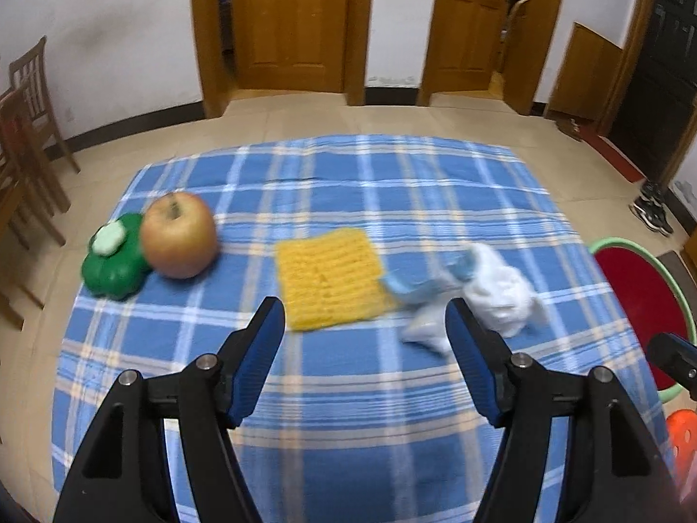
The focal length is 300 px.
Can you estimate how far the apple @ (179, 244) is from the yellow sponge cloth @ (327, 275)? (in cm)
11.3 centimeters
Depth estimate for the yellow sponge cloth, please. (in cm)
21.4 centimeters
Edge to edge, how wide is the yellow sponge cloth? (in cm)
7.8 centimeters
